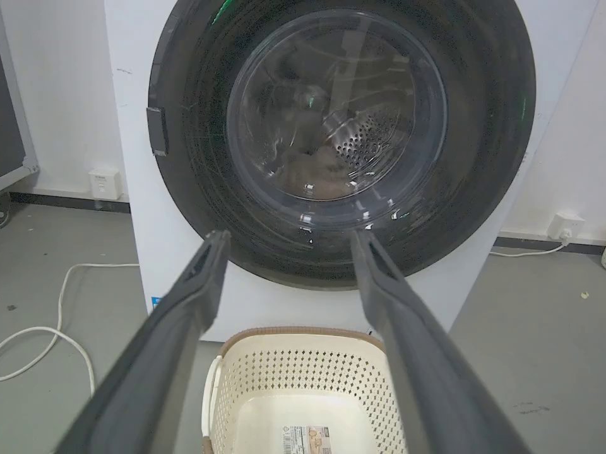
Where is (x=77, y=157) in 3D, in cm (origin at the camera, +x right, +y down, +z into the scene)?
(-77.9, -24.0, 102.1)

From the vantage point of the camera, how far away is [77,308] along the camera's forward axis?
72.2 cm

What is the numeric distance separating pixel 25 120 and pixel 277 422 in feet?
3.881

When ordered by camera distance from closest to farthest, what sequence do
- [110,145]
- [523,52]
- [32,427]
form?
[523,52]
[32,427]
[110,145]

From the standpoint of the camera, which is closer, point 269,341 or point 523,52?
point 523,52

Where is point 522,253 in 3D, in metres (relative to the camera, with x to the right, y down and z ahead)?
(0.820, 0.101, 1.158)

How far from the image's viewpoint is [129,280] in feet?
2.696

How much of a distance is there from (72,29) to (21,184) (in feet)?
1.977

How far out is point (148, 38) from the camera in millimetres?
371

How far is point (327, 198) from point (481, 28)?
0.306m

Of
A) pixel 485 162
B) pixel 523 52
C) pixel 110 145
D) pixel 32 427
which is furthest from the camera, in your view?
pixel 110 145

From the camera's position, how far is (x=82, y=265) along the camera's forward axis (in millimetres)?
850

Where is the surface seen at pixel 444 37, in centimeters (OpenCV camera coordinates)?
(16.8, -22.6, 36.0)

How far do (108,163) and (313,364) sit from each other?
95.2 centimetres

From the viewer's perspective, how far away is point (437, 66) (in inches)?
15.50

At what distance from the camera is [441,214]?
45.4cm

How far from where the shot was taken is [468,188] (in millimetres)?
433

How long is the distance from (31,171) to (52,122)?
197mm

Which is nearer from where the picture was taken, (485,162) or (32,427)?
(485,162)

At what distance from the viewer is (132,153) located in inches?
17.40

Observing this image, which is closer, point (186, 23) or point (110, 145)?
point (186, 23)

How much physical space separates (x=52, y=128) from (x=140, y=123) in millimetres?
836

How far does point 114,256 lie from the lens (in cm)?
90.5
